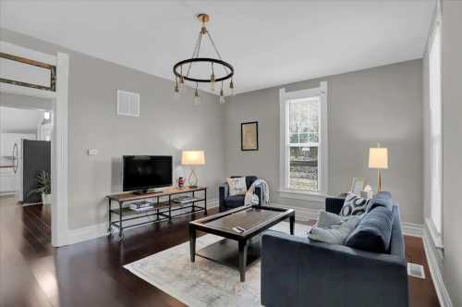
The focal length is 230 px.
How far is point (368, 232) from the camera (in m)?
1.471
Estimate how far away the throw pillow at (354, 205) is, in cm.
276.6
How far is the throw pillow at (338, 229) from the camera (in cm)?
162.6
